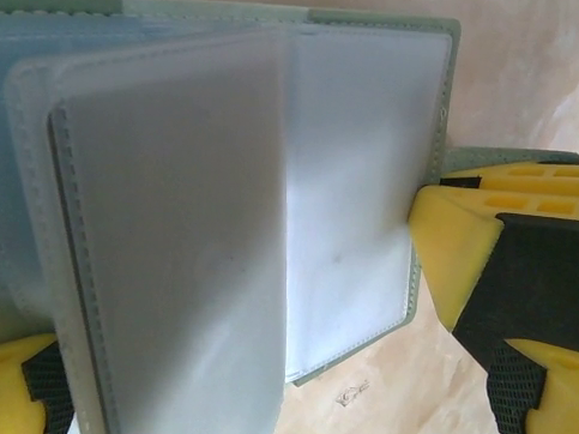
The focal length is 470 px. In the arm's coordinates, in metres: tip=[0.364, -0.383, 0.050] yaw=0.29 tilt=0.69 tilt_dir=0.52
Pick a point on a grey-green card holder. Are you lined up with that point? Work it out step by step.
Grey-green card holder: pixel (372, 28)
Spot straight below the gripper: (248, 330)
Error right in the image ≈ 0.046 m
Error up in the image ≈ 0.063 m
Image right, in the arm's axes = (cos(yaw), sin(yaw)) = (cos(0.29), sin(0.29)) = (0.958, 0.286)
Image up, in the arm's axes = (-sin(yaw), cos(yaw)) = (-0.286, 0.958)
Move = error right × image right + error up × image up = 0.046 × (0.958, 0.286) + 0.063 × (-0.286, 0.958) = (0.026, 0.074) m
Target = tip + move = (0.364, -0.383) + (0.026, 0.074) = (0.390, -0.309) m
Distance to move = √(0.026² + 0.074²) = 0.078 m
Lined up (within 0.02 m)? 0.078 ≥ 0.02, so no
